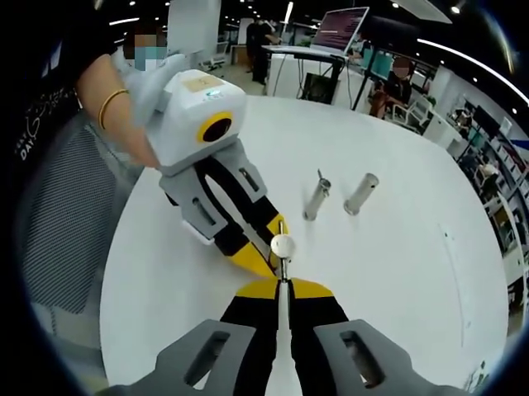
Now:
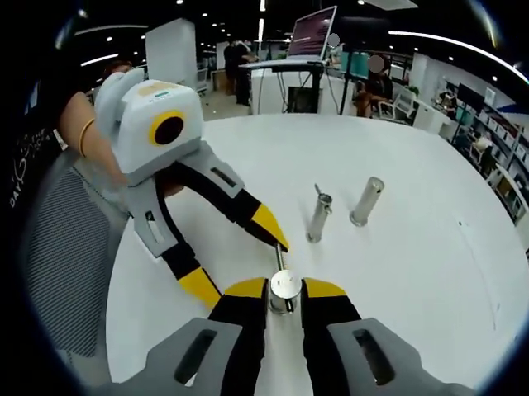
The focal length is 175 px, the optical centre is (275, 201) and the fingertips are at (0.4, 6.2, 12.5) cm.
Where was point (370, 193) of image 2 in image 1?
[365, 187]
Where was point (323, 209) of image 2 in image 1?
[322, 192]
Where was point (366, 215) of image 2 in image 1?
[359, 206]
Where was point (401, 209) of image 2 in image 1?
[391, 208]
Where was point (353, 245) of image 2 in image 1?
[343, 231]
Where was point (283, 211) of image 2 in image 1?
[285, 191]
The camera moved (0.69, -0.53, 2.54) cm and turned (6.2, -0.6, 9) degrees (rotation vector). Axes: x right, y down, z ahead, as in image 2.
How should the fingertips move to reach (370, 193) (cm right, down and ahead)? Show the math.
Same point in image 1: (365, 187)
Lens distortion: too large to triangulate
Estimated depth ≈ 17.0 cm
Right of the camera ≈ 10.3 cm
Down from the camera ≈ -0.9 cm
Offset = (right, down, depth) - fingertips = (10.3, -0.9, 17.0) - (0.4, 6.2, 12.5) = (9.9, -7.1, 4.5) cm
Would the fingertips close on that exact spot? no
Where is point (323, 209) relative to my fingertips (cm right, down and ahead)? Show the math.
Same point in image 1: (322, 192)
Lens distortion: small
Without the rotation = (322, 192) rotated by (-6.2, 0.6, -9) degrees = (323, 203)
Disparity in y = 203 - 209 = -6 px, too small to triangulate
Estimated depth ≈ 15.0 cm
Right of the camera = (x - centre x) · depth / focal length = (323 - 275) · 15.0 / 175 = 4.1 cm
Down from the camera = (y - centre y) · depth / focal length = (209 - 201) · 15.0 / 175 = 0.7 cm
Offset = (right, down, depth) - fingertips = (4.1, 0.7, 15.0) - (0.4, 6.2, 12.5) = (3.7, -5.5, 2.5) cm
Would the fingertips close on that exact spot? no
